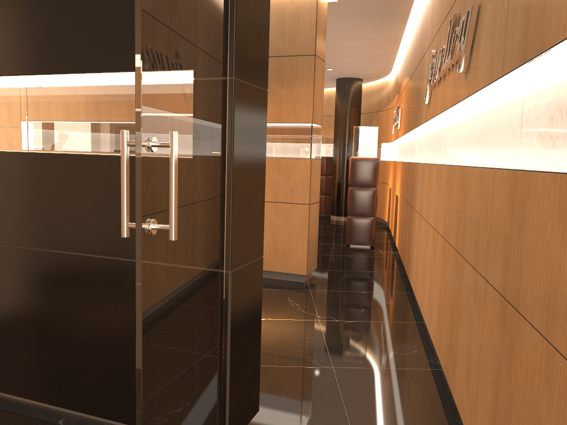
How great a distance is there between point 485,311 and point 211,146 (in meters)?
1.43

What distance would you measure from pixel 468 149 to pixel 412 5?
3.72m

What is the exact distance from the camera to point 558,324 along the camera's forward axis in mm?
1428

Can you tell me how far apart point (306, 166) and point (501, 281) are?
12.2 ft

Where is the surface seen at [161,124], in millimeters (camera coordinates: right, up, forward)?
(-369, 266, 1491)

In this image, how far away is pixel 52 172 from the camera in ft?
8.43

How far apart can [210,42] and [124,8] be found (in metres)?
0.70

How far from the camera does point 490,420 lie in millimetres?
2073

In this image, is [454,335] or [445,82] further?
[445,82]

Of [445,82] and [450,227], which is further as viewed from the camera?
[445,82]

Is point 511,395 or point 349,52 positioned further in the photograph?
point 349,52

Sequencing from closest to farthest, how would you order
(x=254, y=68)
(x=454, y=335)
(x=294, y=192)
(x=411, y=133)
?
1. (x=254, y=68)
2. (x=454, y=335)
3. (x=294, y=192)
4. (x=411, y=133)

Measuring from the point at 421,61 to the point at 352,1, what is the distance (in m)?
1.10

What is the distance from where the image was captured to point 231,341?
7.64 feet

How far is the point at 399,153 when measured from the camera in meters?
8.27

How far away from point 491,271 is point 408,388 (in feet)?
4.41

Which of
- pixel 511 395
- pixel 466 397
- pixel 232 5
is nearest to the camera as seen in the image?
pixel 511 395

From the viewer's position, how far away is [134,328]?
97.8 inches

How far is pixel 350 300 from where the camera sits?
513cm

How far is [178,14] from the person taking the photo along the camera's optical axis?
1576 millimetres

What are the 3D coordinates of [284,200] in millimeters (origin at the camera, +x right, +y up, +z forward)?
(10, 145, 5725)

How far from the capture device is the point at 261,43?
2420 mm

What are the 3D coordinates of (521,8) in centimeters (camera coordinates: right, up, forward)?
(94, 80, 193)
